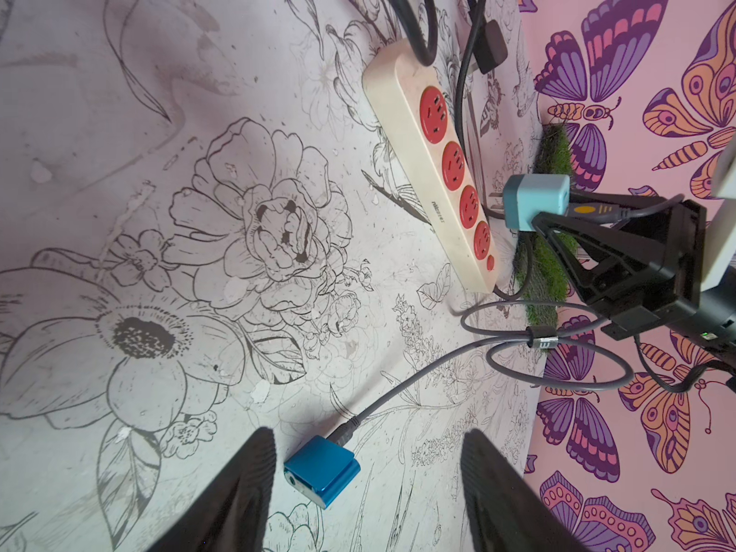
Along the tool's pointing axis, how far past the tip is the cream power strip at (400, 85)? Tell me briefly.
Roughly 16.7 cm ahead of the tips.
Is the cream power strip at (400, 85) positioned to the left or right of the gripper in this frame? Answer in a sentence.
That's right.
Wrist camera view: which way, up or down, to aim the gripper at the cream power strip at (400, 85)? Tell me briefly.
Needs to go up.
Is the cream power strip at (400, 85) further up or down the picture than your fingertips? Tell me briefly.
The cream power strip at (400, 85) is further up in the picture.
